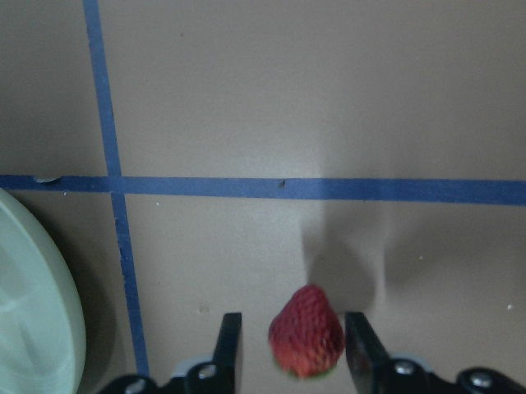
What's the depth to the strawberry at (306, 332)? Estimated at 0.154 metres.
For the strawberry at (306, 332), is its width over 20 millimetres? yes
